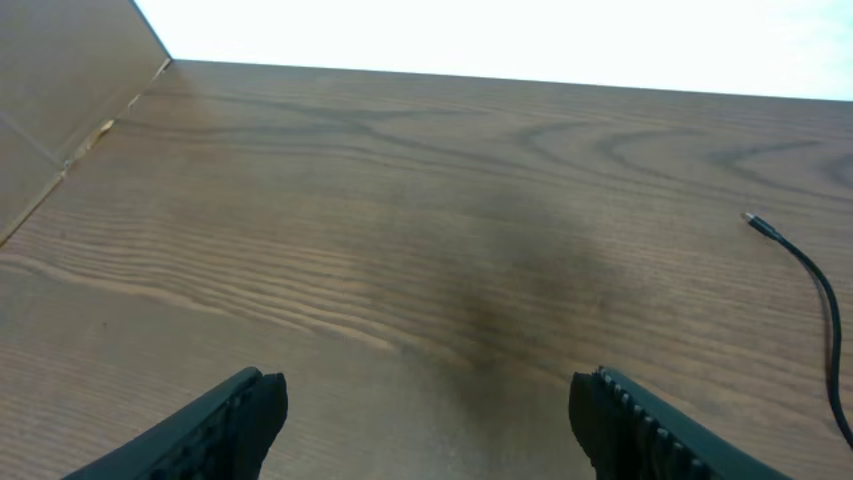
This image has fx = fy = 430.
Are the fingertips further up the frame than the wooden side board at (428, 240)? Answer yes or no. no
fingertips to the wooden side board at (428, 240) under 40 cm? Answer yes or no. yes
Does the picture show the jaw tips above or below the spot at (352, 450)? above
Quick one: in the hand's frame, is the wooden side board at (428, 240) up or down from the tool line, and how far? down by 10.9 cm
